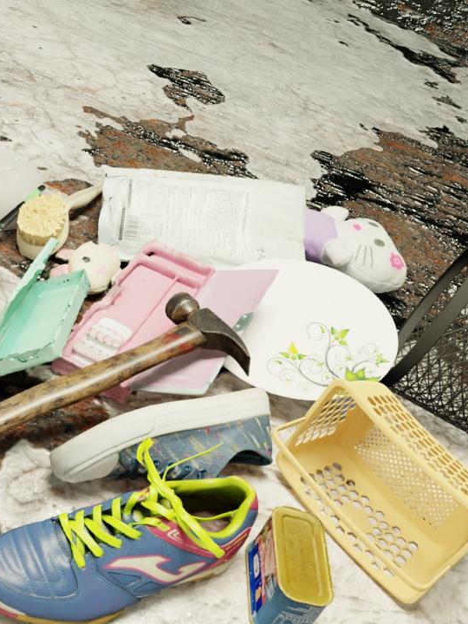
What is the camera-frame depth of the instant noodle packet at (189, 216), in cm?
102.4
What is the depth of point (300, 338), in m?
0.91
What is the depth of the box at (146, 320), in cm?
86.1
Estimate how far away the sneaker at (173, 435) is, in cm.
73.2
